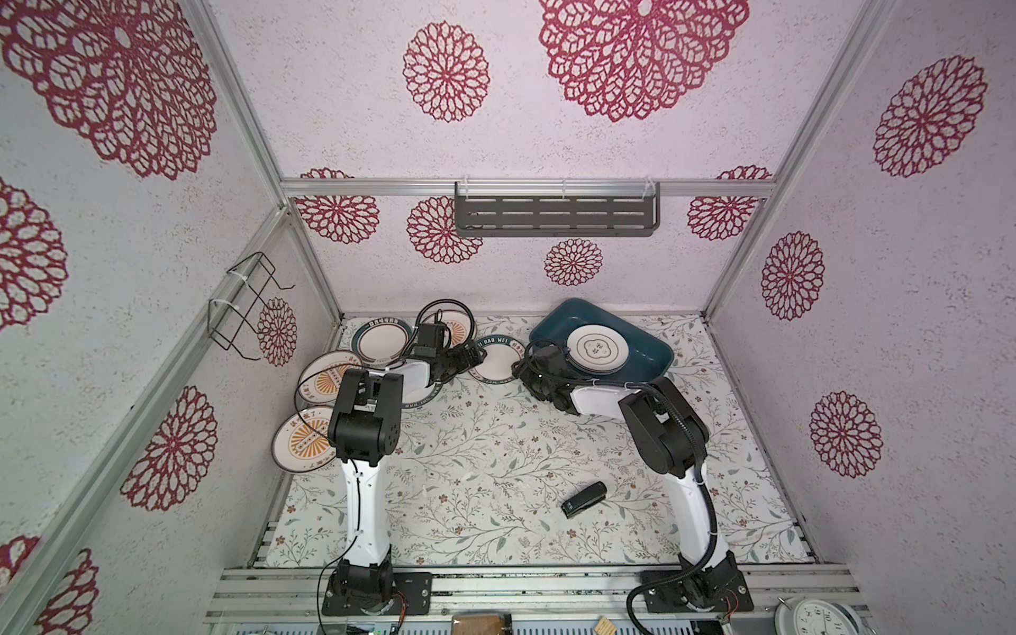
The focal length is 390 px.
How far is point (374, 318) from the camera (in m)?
1.22
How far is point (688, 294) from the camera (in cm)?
125.4
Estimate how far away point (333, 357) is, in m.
1.12
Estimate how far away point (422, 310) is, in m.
0.89
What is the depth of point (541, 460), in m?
0.94
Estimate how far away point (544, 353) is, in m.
0.86
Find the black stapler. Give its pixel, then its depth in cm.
(599, 489), 84.9 cm
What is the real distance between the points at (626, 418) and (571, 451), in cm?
35.7
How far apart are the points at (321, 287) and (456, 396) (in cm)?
52.8
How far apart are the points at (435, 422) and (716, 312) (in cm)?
93.8
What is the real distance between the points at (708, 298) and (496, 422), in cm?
79.8
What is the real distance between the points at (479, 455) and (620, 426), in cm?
36.2
